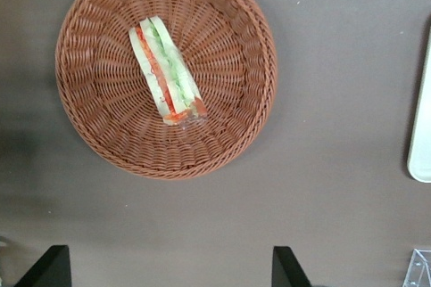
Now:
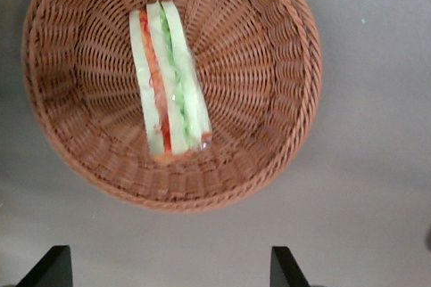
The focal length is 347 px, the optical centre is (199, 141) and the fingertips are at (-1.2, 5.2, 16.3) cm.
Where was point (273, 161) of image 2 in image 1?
[255, 119]
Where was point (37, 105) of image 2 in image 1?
[71, 112]
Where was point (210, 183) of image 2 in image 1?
[212, 149]
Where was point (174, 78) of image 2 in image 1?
[168, 64]
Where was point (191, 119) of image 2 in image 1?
[185, 87]
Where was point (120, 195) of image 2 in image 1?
[145, 173]
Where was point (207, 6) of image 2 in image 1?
[182, 15]
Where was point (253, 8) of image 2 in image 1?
[216, 9]
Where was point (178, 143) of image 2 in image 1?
[178, 105]
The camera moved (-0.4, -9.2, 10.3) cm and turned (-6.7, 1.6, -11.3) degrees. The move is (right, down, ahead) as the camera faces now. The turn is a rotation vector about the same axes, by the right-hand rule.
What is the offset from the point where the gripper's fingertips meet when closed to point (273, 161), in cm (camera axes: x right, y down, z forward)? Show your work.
In image 1: (255, 119)
Lens distortion: small
Without the rotation = (255, 119) rotated by (6.7, -1.6, 11.3) degrees = (253, 89)
Shift in y = 89 − 161 = -72 px
Pixels from centre = 89 − 141 = -52 px
Depth = (focal length × move down − pixels from centre × move ahead) ÷ shift = (347 × (-9.2) − (-52) × 10.3) ÷ (-72) = (-3192.4 − (-535.6)) ÷ (-72) = -2656.8 ÷ (-72) = 36.9 cm
Right of the camera = (x − centre x) × depth ÷ focal length = (273 − 199) × 36.9 ÷ 347 = 7.9 cm
Down from the camera = (y − centre y) × depth ÷ focal length = (161 − 141) × 36.9 ÷ 347 = 2.1 cm
From the fingertips = (right, down, depth) − fingertips = (7.9, 2.1, 36.9) − (-1.2, 5.2, 16.3) = (9.1, -3.1, 20.6) cm
Would the fingertips close on that exact spot? no
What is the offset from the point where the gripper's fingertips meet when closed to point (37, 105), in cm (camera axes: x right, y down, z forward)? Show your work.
In image 1: (71, 112)
Lens distortion: small
Without the rotation = (71, 112) rotated by (6.7, -1.6, 11.3) degrees = (70, 44)
Shift in y = 44 − 105 = -61 px
Pixels from centre = 44 − 141 = -97 px
Depth = (focal length × move down − pixels from centre × move ahead) ÷ shift = (347 × (-9.2) − (-97) × 10.3) ÷ (-61) = (-3192.4 − (-999.1)) ÷ (-61) = -2193.3 ÷ (-61) = 36.0 cm
Right of the camera = (x − centre x) × depth ÷ focal length = (37 − 199) × 36.0 ÷ 347 = -16.8 cm
Down from the camera = (y − centre y) × depth ÷ focal length = (105 − 141) × 36.0 ÷ 347 = -3.7 cm
From the fingertips = (right, down, depth) − fingertips = (-16.8, -3.7, 36.0) − (-1.2, 5.2, 16.3) = (-15.6, -8.9, 19.7) cm
Would the fingertips close on that exact spot? no
